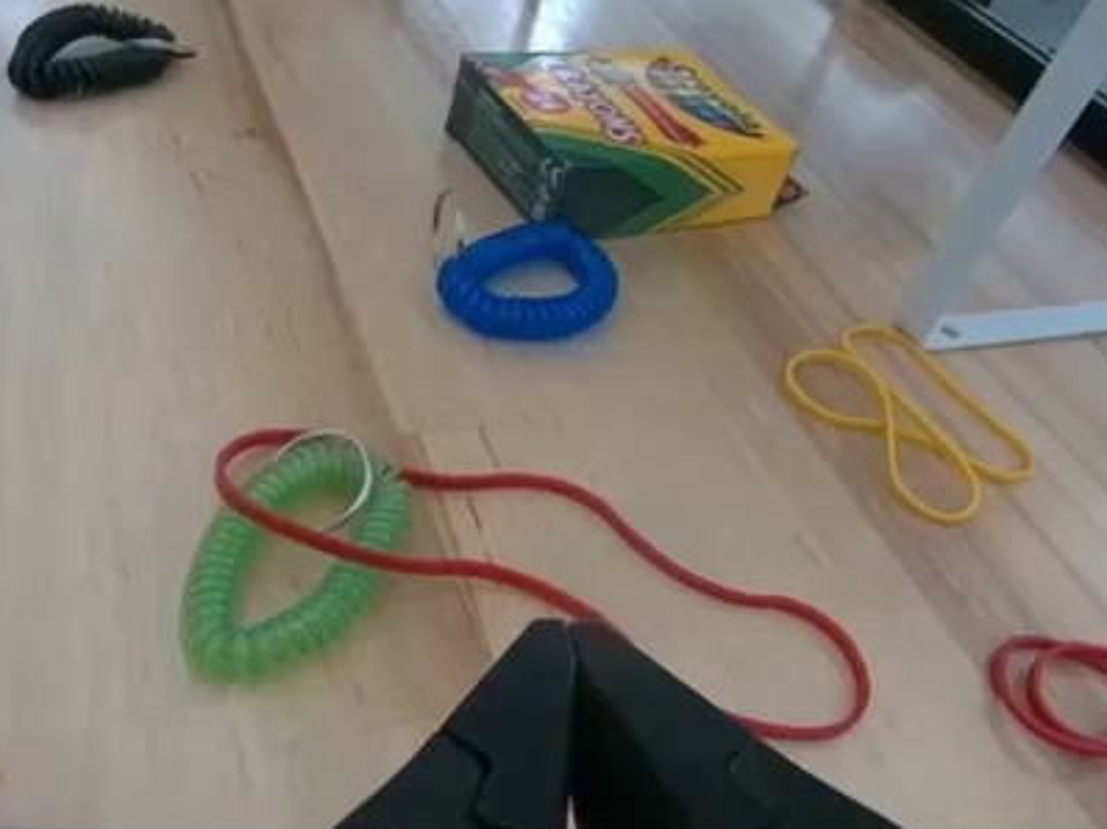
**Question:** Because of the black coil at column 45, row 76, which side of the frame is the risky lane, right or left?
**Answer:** left

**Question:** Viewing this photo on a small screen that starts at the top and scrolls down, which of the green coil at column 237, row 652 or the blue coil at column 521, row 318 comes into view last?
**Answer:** the green coil

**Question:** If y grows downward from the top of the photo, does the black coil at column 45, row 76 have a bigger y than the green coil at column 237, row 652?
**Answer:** no

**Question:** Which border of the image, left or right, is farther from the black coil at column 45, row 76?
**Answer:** right

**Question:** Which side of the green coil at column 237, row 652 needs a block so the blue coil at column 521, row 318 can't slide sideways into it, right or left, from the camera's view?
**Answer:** right

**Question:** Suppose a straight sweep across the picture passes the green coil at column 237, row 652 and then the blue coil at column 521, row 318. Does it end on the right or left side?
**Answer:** right

